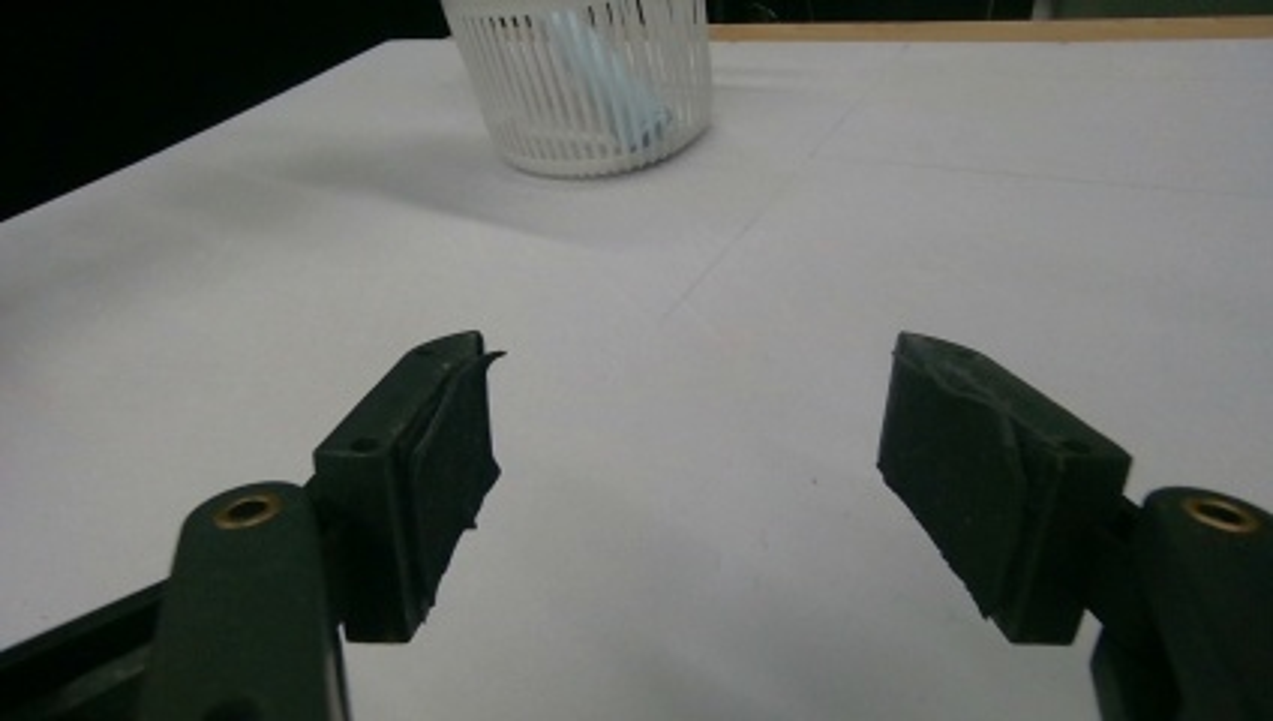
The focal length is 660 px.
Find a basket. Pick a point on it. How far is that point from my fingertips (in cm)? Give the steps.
Where the fingertips would meet: at (687, 398), depth ≈ 11.2 cm
Basket: at (589, 70), depth ≈ 29.6 cm
Forward = object depth - fingertip depth = 29.6 - 11.2 = 18.4 cm
Right of the fingertips ≈ -2.9 cm
Down from the fingertips ≈ -13.8 cm
Straight-line distance = sqrt(forward^2 + right^2 + down^2) = sqrt(18.4^2 + (-2.9)^2 + (-13.8)^2) = 23.2 cm
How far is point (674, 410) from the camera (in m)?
0.201
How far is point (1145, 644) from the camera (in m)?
0.061
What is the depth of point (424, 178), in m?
0.372
